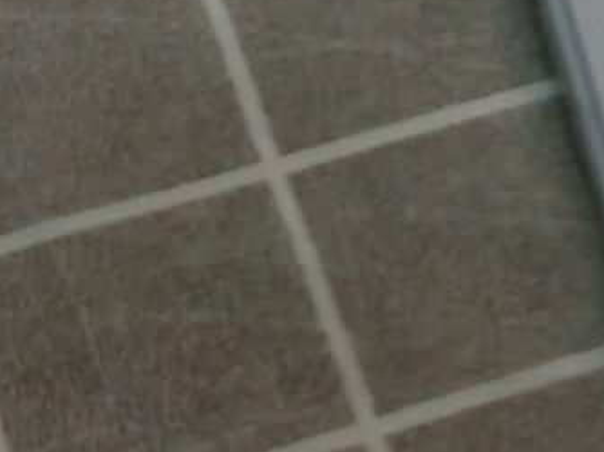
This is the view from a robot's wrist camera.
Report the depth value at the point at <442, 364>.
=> 18.5 centimeters
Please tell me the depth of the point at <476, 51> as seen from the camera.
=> 20.4 centimeters
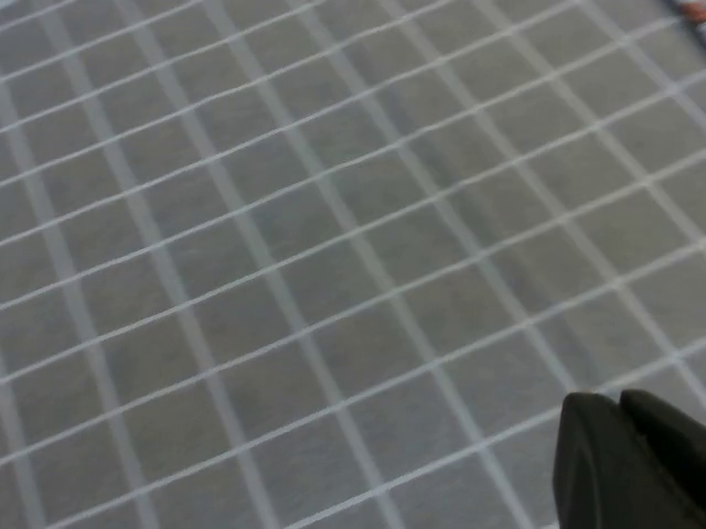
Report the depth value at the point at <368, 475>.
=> 30.3 centimeters
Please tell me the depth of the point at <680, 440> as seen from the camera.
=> 9.2 centimeters
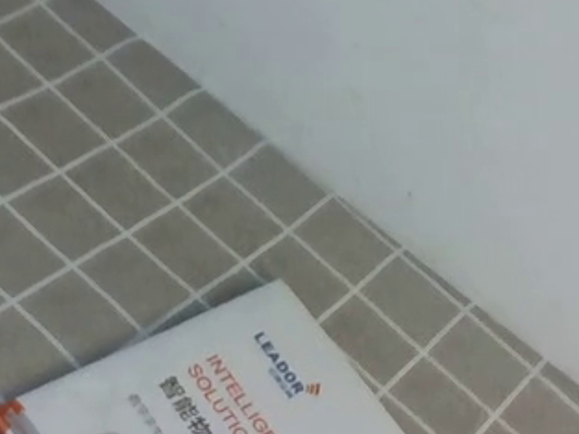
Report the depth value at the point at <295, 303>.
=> 58.5 centimeters
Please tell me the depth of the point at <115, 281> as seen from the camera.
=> 55.2 centimeters
